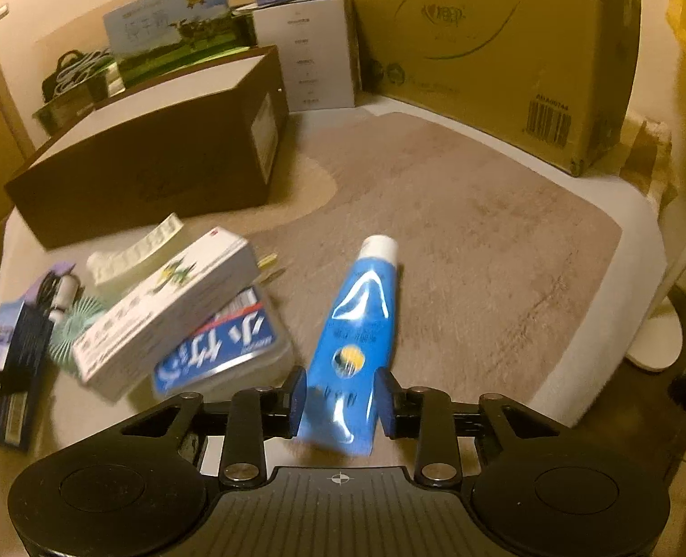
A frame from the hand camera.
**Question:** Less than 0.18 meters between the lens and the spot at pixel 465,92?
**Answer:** No.

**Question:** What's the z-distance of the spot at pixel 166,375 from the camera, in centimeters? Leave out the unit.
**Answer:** 16.6

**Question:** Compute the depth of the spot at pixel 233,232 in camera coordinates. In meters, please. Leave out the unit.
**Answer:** 0.293

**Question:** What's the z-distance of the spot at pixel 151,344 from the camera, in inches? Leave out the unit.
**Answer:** 6.4

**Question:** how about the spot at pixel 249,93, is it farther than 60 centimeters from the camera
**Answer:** No.

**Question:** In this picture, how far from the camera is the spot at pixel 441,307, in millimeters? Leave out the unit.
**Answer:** 216

